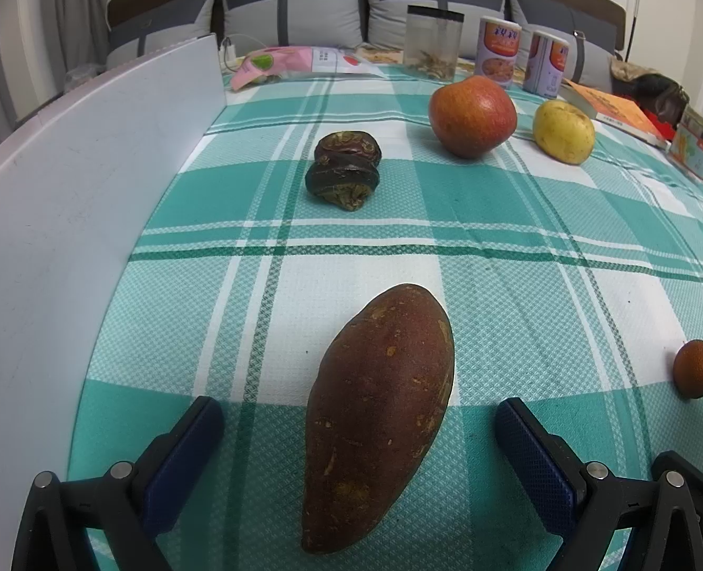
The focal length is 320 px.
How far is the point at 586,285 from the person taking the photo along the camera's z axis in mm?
144

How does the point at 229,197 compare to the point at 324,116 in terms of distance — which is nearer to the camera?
the point at 229,197

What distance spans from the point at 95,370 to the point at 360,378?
132mm

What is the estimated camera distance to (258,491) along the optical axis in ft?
0.292

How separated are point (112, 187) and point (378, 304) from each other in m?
0.165

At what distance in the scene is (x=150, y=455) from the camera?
2.63 inches

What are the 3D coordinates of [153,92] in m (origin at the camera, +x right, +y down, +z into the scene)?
(-0.142, -0.143, 0.172)

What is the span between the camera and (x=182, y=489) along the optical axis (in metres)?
0.069

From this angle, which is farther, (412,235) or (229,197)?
(229,197)

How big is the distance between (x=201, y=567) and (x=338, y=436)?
0.073m

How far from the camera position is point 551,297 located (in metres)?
0.139

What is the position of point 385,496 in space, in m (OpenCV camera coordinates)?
(0.009, 0.054, 0.071)

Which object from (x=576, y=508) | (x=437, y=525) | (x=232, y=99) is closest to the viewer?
(x=576, y=508)

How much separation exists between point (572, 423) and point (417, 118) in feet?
0.912

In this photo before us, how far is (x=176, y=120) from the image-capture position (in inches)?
8.45

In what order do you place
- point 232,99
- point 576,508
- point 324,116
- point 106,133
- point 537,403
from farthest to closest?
point 232,99
point 324,116
point 106,133
point 537,403
point 576,508

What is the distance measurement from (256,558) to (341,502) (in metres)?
0.043

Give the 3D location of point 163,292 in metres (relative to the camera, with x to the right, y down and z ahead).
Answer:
(-0.096, 0.002, 0.147)

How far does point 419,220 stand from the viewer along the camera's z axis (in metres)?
0.175

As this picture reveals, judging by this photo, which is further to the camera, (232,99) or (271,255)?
(232,99)

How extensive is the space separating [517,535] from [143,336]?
174 millimetres

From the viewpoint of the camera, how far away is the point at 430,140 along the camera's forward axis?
0.799 feet

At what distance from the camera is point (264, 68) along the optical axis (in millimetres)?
366
